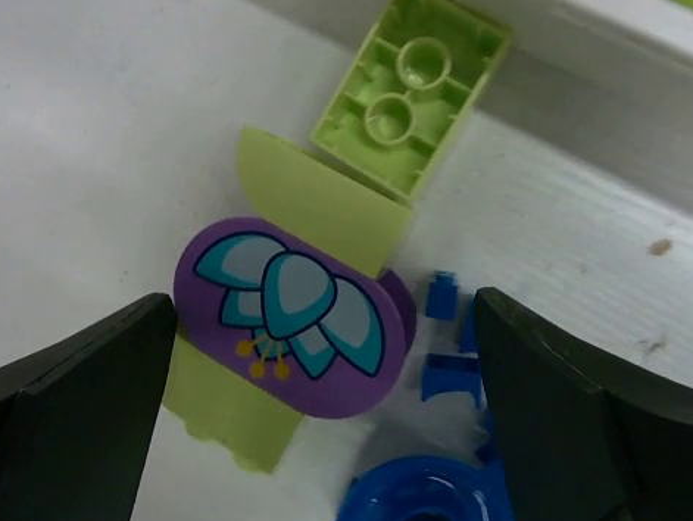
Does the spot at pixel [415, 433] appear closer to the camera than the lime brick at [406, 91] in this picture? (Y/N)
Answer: N
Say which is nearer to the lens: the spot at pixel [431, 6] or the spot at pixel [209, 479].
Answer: The spot at pixel [431, 6], it seems.
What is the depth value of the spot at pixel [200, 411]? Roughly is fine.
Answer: 15 cm from the camera.
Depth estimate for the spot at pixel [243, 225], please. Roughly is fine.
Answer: Its depth is about 15 cm.
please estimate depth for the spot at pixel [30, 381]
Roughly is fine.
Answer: Roughly 9 cm from the viewpoint.
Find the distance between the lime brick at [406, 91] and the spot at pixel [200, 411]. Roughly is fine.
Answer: 10 cm
